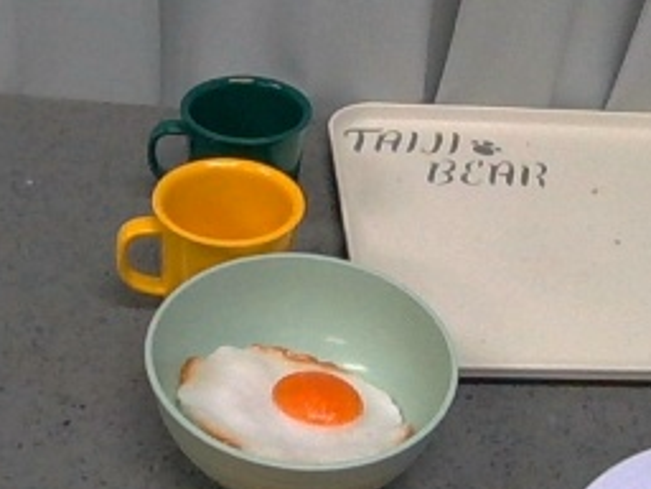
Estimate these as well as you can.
**Question:** From this vantage point, how far off is pixel (624,311)?
A) 22.7 in
B) 13.1 in
**Answer:** A)

**Question:** Give an estimate of the distance between pixel (573,357) and pixel (624,311).
A) 1.3 in
B) 5.9 in
C) 3.6 in
D) 2.2 in
**Answer:** D)

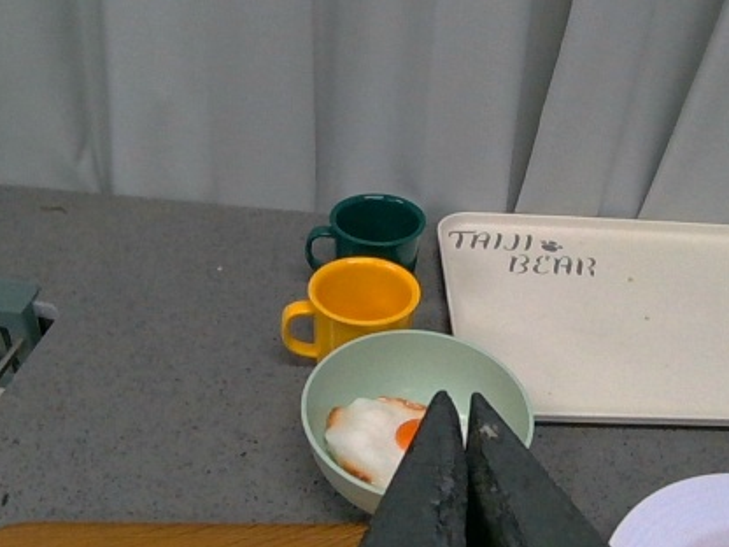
**Question:** From this vantage point, how far off is pixel (311,507)?
A) 7.6 in
B) 16.0 in
**Answer:** B)

**Question:** Give an estimate of the distance between pixel (561,412) and pixel (377,479).
A) 3.0 in
B) 1.5 in
C) 6.0 in
**Answer:** C)

